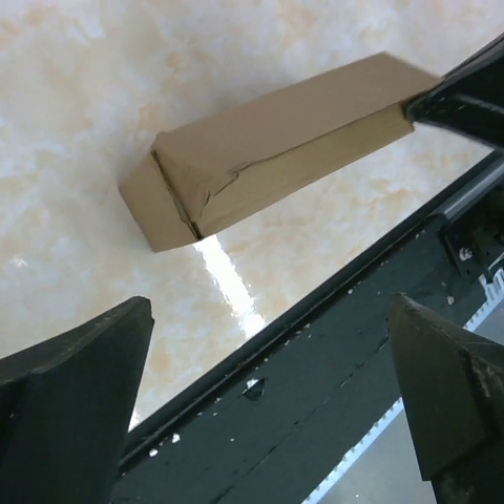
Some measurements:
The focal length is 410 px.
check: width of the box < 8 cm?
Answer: yes
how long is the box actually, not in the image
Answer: approx. 21.1 cm
